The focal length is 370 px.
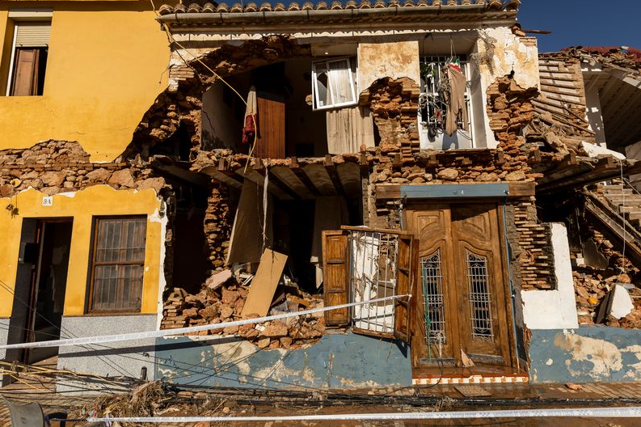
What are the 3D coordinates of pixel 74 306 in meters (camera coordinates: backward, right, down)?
(-7.05, -4.54, 1.69)

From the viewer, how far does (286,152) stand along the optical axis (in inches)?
454

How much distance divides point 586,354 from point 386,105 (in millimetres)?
5878

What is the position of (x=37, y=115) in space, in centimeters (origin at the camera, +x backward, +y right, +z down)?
(-755, -578, -203)

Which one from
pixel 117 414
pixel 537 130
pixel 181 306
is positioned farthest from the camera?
pixel 537 130

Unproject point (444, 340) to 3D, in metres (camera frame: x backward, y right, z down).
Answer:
(-7.19, 2.39, 2.42)

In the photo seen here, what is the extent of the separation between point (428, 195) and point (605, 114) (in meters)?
10.8

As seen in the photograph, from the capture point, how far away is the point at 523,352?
6.84 metres

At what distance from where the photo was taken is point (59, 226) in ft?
32.4

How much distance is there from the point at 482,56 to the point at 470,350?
5963 mm

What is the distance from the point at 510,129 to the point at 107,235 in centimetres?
828

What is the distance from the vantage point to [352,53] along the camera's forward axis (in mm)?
8003

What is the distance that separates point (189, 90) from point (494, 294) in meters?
7.57

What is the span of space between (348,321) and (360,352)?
0.55 m

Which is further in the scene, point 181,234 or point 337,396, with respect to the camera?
point 181,234

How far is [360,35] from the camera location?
25.1 ft

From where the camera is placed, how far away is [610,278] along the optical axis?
29.2ft

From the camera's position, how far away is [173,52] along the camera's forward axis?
25.5 feet

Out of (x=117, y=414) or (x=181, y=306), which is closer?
(x=117, y=414)

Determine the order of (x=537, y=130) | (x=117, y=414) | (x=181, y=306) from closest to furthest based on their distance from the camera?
(x=117, y=414)
(x=181, y=306)
(x=537, y=130)

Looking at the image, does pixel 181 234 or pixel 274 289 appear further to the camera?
pixel 181 234

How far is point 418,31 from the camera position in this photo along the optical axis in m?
7.55

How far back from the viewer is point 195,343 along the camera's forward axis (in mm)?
6799
